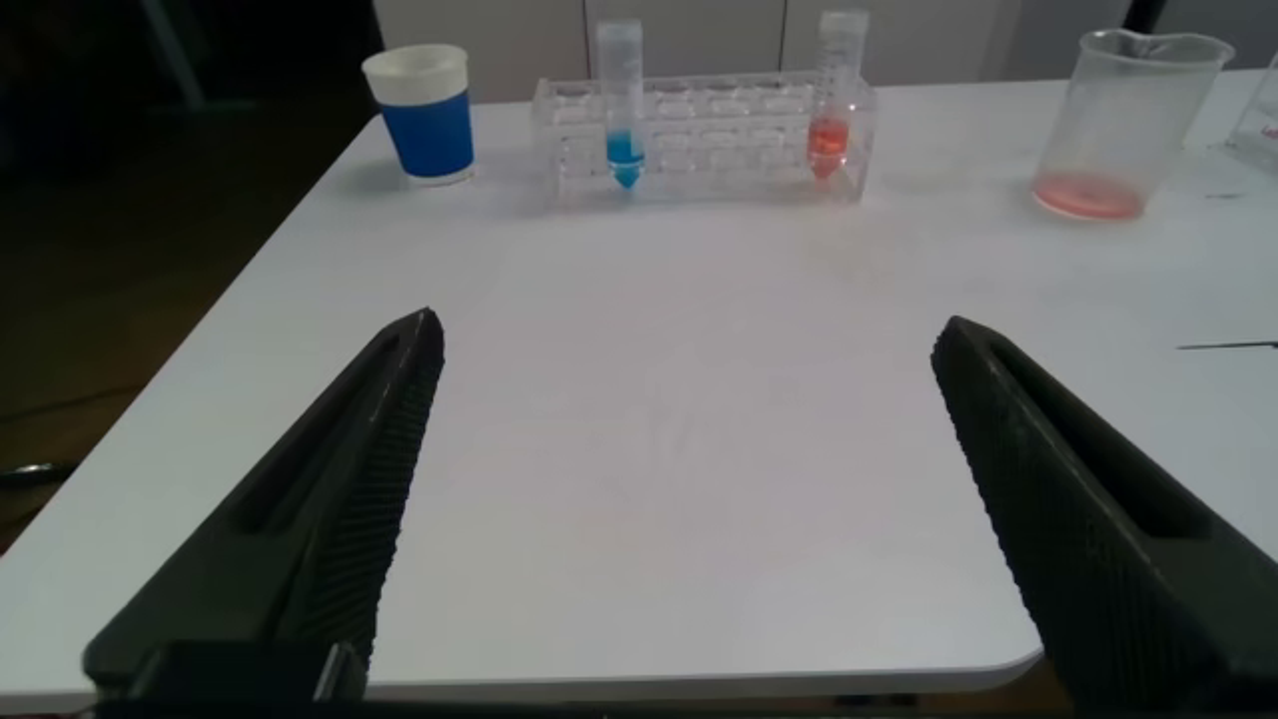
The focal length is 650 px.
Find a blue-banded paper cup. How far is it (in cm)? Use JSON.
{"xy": [414, 72], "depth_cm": 46.2}
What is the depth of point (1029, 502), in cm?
8.8
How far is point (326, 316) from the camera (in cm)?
39.2
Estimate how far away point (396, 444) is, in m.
0.095
